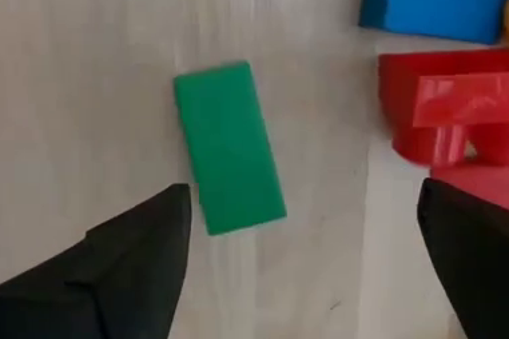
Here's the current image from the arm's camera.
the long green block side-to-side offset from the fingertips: Left: 2.3 centimeters
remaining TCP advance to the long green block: 4.4 centimeters
